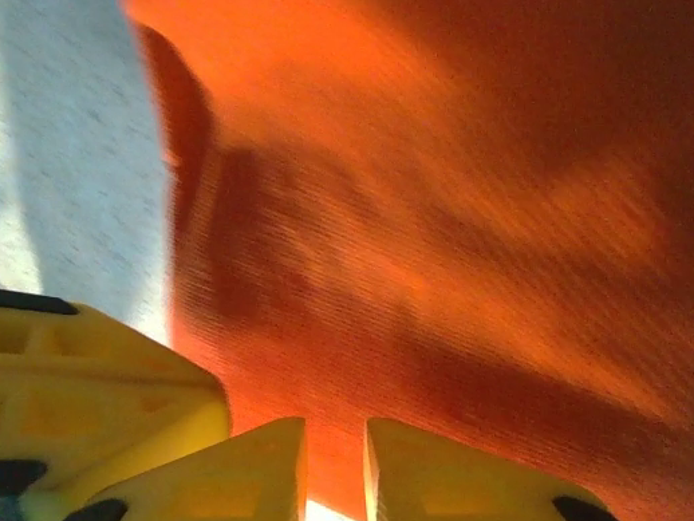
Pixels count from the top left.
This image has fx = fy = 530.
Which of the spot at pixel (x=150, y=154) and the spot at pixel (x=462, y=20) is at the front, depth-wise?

spot at pixel (x=462, y=20)

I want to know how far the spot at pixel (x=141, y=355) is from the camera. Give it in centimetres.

10.0

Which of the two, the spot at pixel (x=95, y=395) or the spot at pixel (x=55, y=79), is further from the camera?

spot at pixel (x=55, y=79)

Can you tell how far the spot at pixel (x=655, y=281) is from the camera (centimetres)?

9.5

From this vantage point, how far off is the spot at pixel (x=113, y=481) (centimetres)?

7.5

